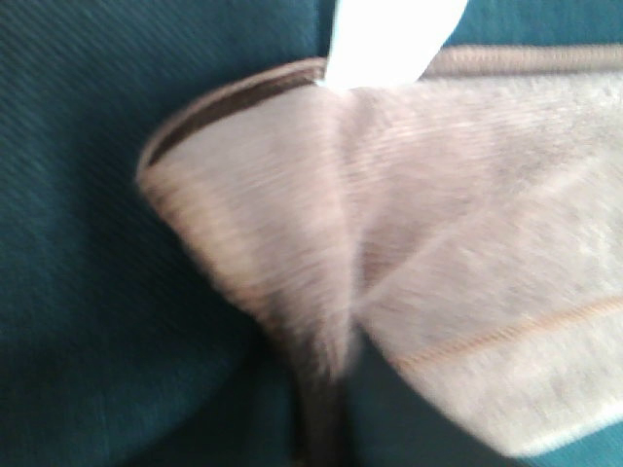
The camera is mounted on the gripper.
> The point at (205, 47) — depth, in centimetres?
Approximately 11.2 centimetres.
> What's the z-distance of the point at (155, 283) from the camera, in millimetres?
Approximately 114 millimetres.
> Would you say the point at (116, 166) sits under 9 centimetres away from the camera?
No.
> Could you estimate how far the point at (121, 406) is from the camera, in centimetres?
Approximately 11.5 centimetres.
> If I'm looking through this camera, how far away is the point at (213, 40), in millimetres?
Approximately 112 millimetres.
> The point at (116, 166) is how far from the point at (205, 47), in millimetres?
Approximately 34 millimetres.
